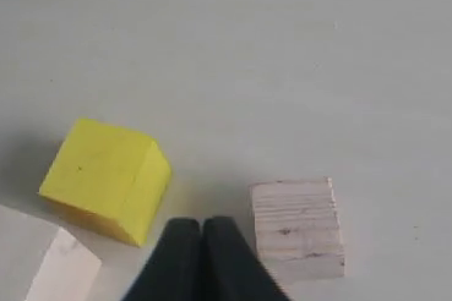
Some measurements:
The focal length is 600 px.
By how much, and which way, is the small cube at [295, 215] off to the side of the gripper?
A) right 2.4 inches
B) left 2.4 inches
A
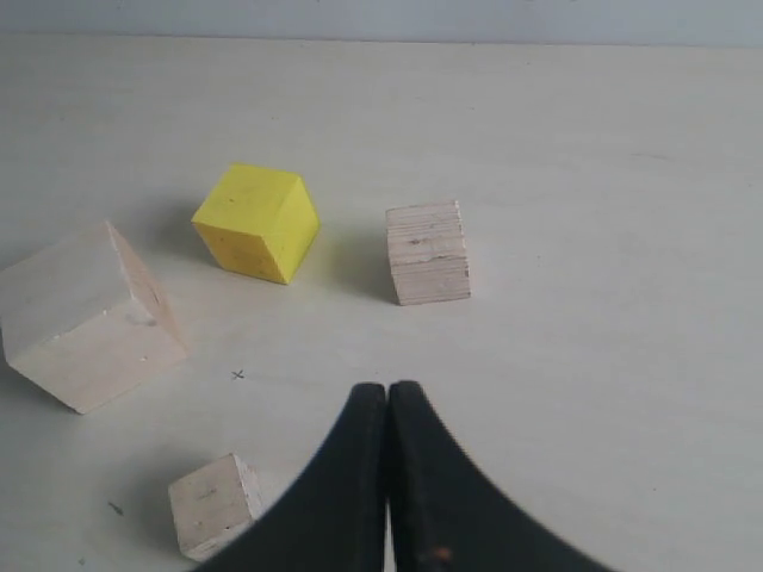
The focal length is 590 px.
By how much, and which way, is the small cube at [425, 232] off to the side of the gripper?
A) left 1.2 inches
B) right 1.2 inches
B
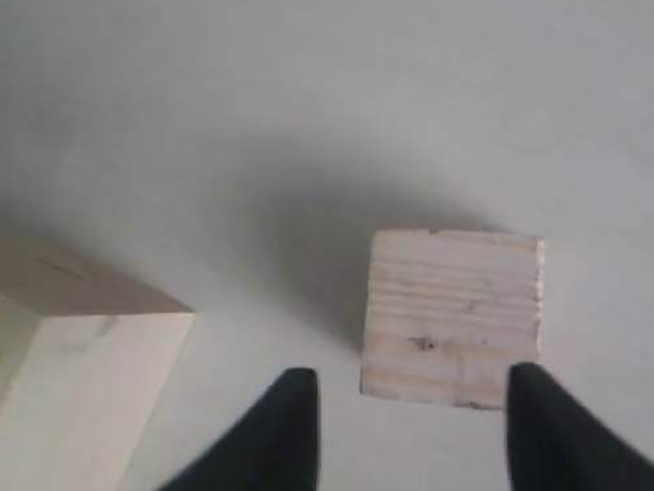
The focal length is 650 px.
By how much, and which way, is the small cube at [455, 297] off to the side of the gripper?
Right 0.5 inches
